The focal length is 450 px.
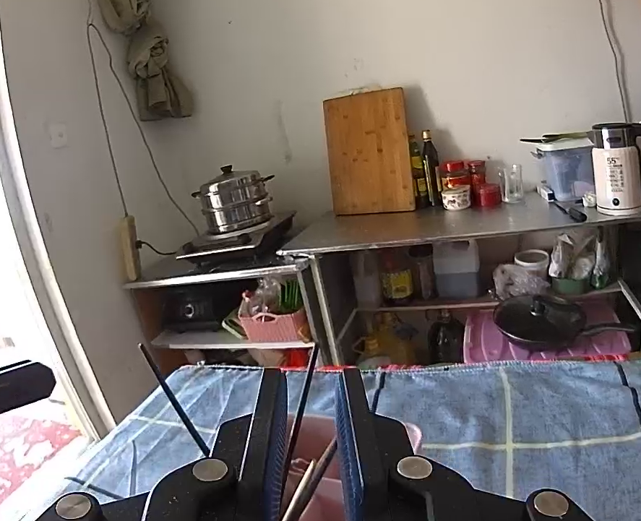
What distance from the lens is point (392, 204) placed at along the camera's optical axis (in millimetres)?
1537

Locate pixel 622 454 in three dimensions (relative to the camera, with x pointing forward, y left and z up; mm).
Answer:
(339, -305, -191)

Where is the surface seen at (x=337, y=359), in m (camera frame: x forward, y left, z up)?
(1.410, -0.057, -0.318)

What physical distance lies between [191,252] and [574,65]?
1.47 m

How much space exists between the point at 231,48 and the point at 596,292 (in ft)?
5.34

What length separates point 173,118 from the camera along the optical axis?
5.803ft

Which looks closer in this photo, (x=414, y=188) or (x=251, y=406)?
(x=251, y=406)

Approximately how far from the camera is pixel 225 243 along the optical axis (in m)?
1.41

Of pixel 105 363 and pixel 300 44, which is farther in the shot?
pixel 300 44

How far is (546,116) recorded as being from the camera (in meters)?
1.34

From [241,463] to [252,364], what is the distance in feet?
5.65

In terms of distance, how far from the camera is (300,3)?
1483 mm

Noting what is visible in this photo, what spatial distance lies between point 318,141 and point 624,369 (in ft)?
4.54

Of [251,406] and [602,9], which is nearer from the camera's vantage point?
[251,406]

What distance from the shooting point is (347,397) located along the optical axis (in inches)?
4.17

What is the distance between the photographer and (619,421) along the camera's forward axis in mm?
383

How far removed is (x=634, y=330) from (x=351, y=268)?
992 millimetres

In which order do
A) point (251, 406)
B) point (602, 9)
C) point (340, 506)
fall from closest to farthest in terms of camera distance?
point (340, 506) < point (251, 406) < point (602, 9)

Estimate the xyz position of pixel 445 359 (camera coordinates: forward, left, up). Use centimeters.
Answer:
(160.1, -47.1, -36.9)

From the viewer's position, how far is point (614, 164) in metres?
0.94

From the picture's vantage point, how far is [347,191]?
5.258 ft

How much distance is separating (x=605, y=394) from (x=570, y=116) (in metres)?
1.22

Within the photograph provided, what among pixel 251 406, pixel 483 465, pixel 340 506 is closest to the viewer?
pixel 340 506
